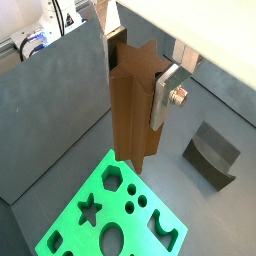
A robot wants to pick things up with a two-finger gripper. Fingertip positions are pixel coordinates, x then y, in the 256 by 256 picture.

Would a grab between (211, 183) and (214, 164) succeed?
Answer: Yes

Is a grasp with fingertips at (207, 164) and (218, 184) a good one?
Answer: No

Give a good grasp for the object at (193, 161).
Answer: [[193, 168], [202, 150]]

